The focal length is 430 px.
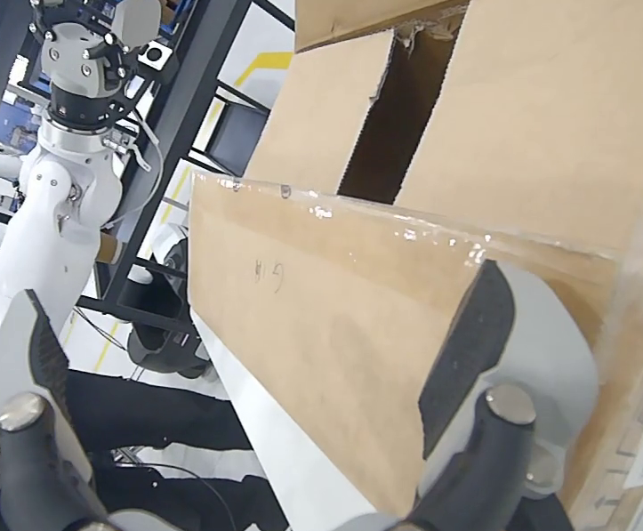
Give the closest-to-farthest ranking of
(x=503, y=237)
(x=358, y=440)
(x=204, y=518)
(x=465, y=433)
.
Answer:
(x=465, y=433)
(x=503, y=237)
(x=358, y=440)
(x=204, y=518)

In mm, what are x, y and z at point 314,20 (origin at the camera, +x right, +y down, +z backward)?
(-6, -190, -330)

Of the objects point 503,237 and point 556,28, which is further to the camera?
point 556,28

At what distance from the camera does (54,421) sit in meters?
0.075

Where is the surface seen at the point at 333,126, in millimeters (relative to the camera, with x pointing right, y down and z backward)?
(6, -88, -282)

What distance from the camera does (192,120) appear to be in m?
0.791

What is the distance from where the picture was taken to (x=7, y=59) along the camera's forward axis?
72.3 cm

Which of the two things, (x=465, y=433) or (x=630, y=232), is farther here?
(x=630, y=232)

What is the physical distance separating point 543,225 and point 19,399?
0.542 feet

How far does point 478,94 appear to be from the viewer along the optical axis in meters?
0.195

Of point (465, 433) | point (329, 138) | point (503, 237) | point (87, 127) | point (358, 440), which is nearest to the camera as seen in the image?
point (465, 433)

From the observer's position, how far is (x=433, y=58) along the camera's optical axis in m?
0.262

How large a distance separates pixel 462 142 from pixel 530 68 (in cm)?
3.9

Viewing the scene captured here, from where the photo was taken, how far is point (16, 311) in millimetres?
96

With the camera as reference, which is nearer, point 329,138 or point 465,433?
point 465,433

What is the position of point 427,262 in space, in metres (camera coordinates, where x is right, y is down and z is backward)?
(0.035, 0.001, -0.153)

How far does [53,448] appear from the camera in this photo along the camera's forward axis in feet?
0.231

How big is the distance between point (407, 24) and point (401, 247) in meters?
0.168

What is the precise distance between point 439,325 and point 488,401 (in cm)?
7.0

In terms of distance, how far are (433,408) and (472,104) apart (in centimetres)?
15.3

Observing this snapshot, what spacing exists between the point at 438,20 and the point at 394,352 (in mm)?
194

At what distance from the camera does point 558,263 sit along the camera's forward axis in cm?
11.9

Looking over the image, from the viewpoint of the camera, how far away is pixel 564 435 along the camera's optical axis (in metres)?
0.084
